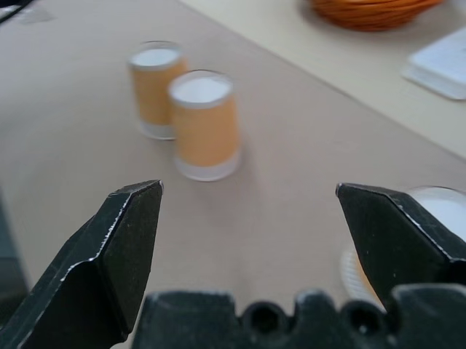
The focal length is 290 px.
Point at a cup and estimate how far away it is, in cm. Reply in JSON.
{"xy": [207, 156], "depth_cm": 26.8}
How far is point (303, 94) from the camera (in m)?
0.382
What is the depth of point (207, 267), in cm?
22.8
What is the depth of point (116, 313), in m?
0.064
